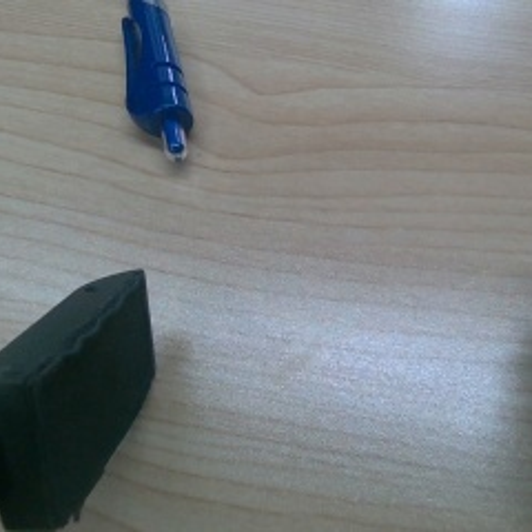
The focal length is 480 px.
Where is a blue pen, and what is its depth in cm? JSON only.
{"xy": [158, 94], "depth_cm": 12.3}
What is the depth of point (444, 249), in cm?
11.4
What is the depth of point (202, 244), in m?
0.114
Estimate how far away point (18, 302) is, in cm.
10.7
